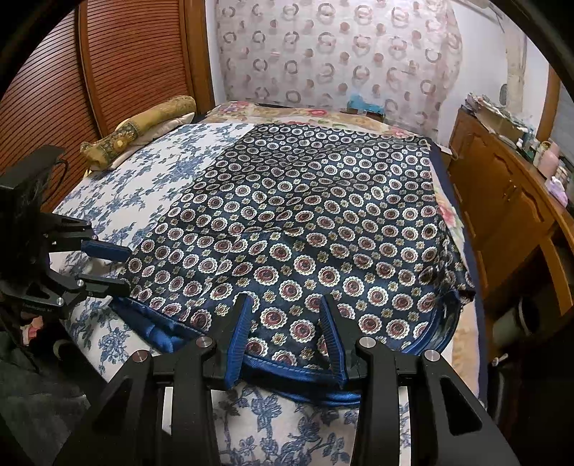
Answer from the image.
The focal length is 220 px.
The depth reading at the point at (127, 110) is 69 centimetres.
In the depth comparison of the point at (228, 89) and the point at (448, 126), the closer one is the point at (448, 126).
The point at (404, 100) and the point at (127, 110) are 208 centimetres apart.
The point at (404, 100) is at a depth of 149 centimetres.
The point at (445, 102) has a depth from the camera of 133 centimetres.
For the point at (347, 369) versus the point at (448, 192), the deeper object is the point at (448, 192).
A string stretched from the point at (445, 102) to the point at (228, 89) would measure 215 centimetres.
